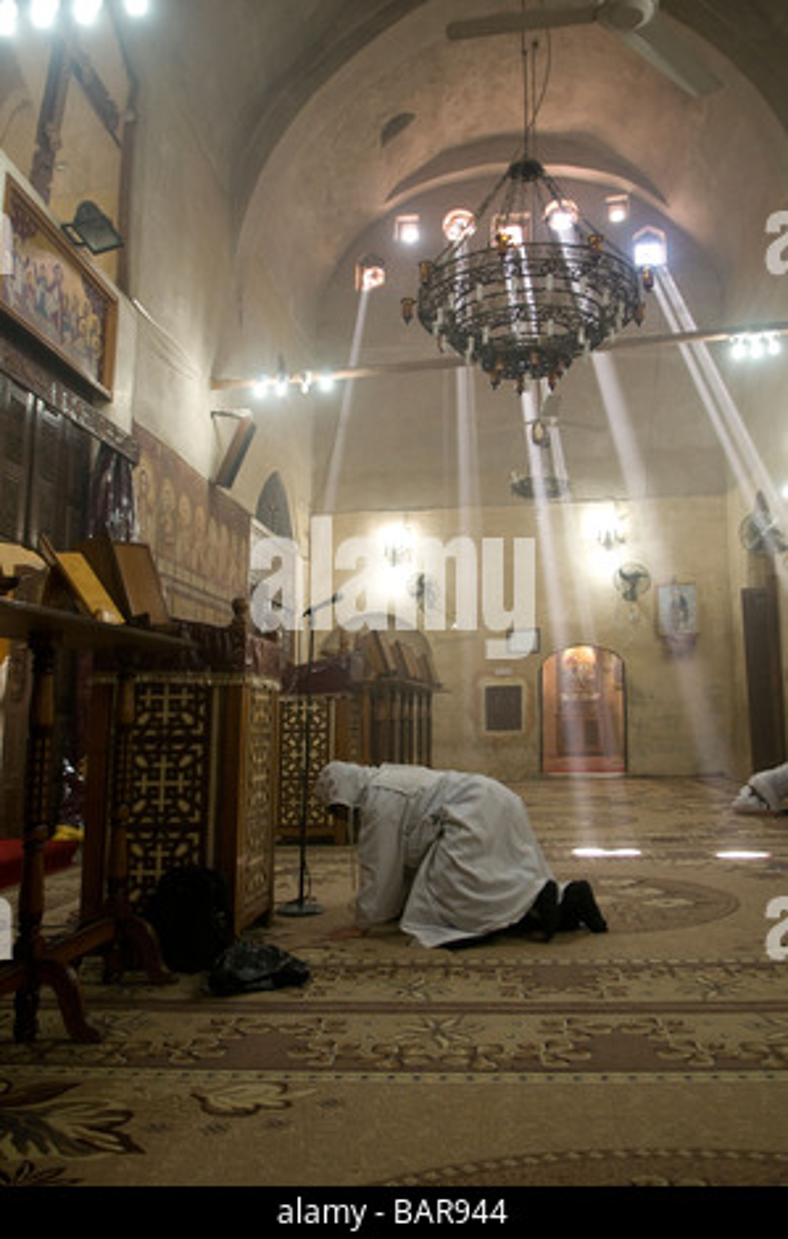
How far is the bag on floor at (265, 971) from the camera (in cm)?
302.0
